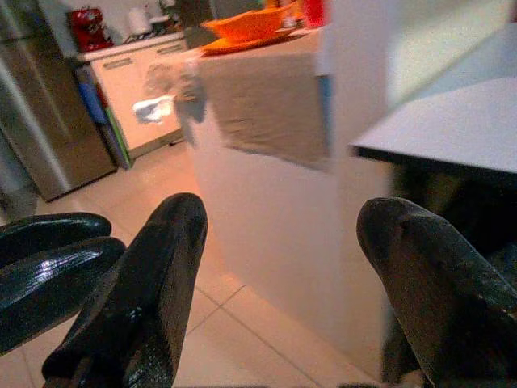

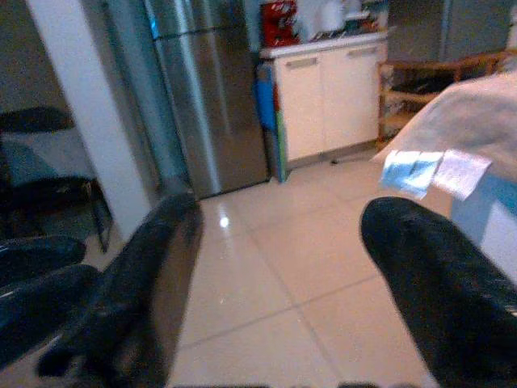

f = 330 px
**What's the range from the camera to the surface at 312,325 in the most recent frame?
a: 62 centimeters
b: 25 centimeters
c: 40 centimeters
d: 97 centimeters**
d

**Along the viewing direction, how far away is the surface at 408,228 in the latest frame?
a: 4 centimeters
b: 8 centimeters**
b

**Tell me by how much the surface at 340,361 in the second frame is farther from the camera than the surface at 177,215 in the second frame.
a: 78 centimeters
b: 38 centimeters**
a

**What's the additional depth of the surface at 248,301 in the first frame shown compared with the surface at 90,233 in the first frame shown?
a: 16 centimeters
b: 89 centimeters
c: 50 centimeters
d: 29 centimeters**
b

